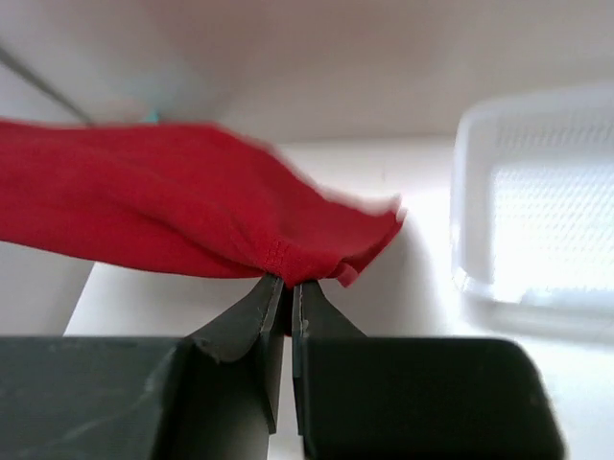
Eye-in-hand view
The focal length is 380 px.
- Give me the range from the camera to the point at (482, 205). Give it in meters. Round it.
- The point at (482, 205) sits about 0.55 m away.
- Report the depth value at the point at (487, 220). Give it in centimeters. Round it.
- 54 cm or so.
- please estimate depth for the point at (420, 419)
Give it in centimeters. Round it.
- Around 3 cm.
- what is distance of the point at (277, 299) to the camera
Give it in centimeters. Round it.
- It's 11 cm away.
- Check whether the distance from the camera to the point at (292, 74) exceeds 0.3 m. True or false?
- True.
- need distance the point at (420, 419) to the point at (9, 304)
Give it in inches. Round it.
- It's about 39 in.
